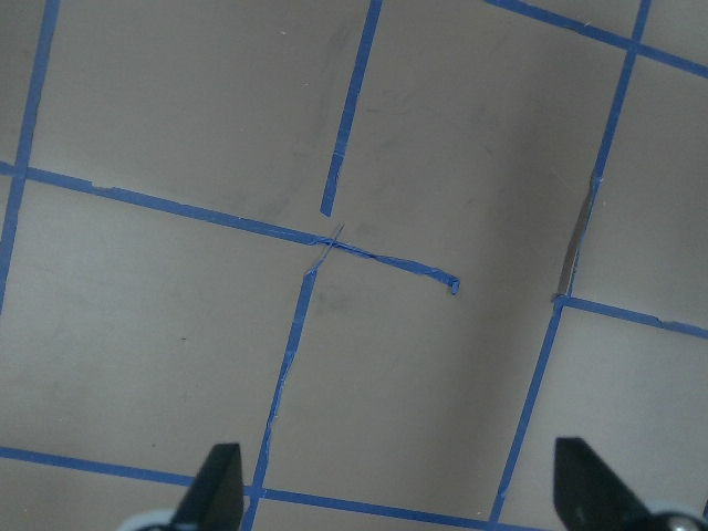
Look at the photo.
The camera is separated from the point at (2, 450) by 44 cm.
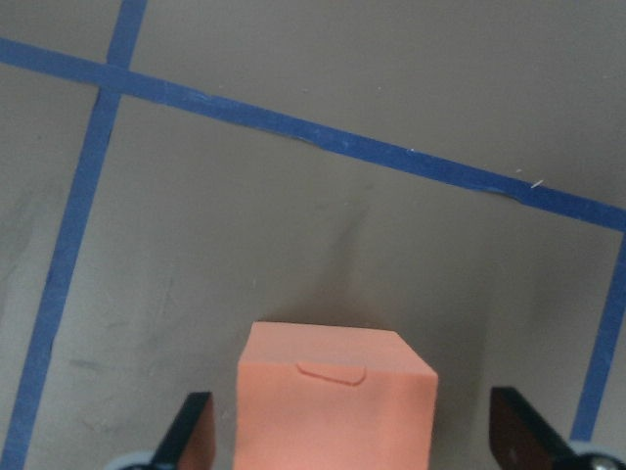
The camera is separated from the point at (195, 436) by 12 cm.
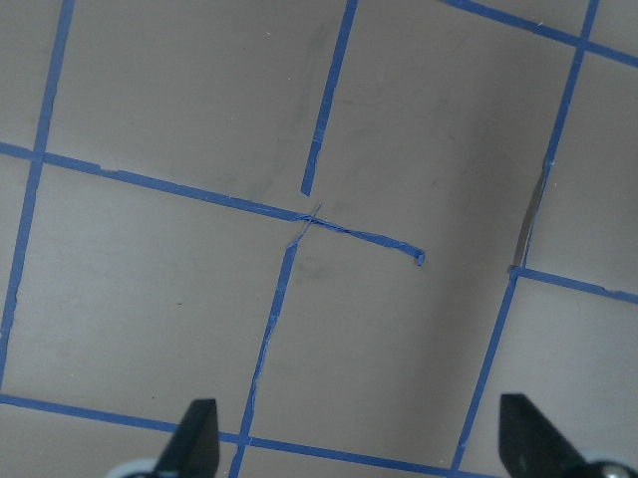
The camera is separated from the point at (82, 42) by 41 cm.
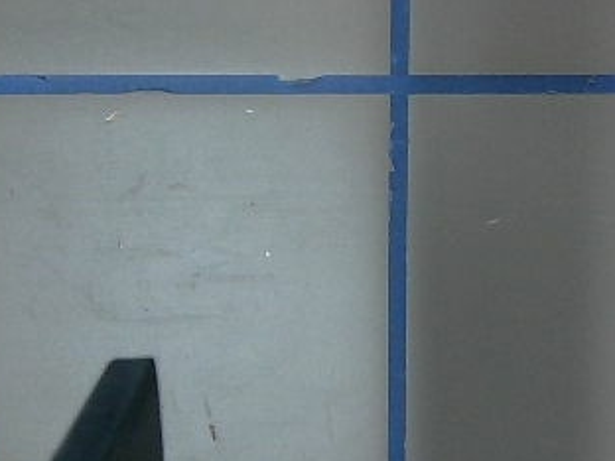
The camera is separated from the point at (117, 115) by 49 cm.
